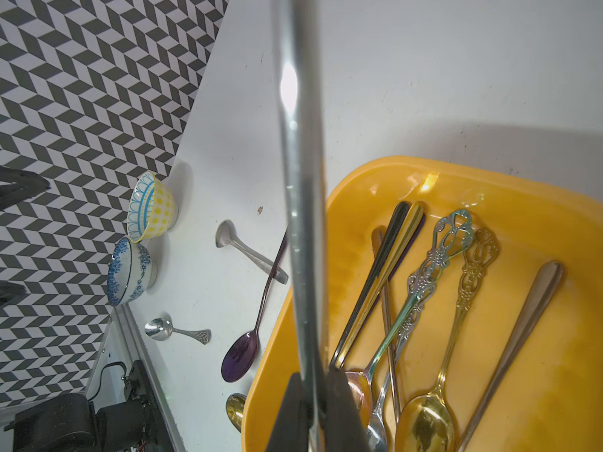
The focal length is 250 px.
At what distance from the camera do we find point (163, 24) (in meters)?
0.488

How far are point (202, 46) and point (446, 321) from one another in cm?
62.6

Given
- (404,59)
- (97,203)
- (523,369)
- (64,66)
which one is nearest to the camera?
(523,369)

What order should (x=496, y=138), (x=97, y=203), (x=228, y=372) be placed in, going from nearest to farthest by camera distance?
(x=496, y=138), (x=228, y=372), (x=97, y=203)

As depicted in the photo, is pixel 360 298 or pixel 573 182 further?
pixel 360 298

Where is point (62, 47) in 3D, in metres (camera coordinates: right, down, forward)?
(-0.386, -0.268, 0.415)

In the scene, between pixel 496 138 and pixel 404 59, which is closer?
pixel 496 138

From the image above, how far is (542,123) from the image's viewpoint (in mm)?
173

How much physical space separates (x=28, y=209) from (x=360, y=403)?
0.620 m

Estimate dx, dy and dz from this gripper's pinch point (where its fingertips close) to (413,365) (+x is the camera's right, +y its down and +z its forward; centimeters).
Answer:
(8.2, 4.1, 8.9)

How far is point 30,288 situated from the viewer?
0.498 metres

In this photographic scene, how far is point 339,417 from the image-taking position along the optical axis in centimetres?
6.1

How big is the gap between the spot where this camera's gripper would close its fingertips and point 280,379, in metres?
0.124

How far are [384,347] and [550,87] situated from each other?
0.205 m

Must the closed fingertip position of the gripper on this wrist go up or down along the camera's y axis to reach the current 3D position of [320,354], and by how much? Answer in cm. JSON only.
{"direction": "up", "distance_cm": 2.0}

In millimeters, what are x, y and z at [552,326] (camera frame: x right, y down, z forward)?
(144, 54, 145)

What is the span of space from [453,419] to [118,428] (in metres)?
0.450

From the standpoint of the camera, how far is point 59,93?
428 mm

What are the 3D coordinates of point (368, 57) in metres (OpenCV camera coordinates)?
(0.070, -0.165, 0.274)

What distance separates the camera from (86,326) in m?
0.588

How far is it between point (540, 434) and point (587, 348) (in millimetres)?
52

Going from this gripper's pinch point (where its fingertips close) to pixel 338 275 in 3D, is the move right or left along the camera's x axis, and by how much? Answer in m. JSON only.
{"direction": "right", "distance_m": 0.033}

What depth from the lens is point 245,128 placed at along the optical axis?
380 mm

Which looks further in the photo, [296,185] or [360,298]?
[360,298]

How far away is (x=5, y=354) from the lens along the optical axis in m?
0.507

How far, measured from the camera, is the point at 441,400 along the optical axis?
0.168m

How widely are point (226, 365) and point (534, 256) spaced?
0.308 meters
